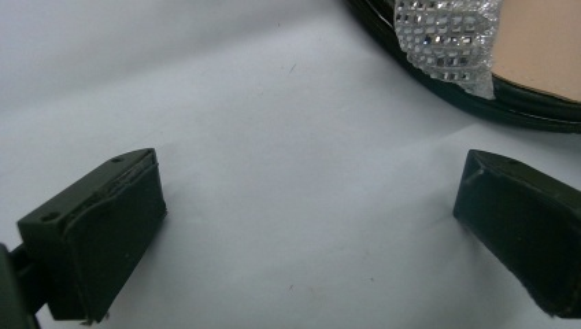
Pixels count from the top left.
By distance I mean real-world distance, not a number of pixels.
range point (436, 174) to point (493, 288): 4 centimetres
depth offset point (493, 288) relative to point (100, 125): -3 centimetres
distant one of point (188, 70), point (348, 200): point (188, 70)
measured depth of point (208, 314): 10 centimetres
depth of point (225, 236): 11 centimetres
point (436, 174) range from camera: 12 centimetres
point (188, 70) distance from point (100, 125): 4 centimetres
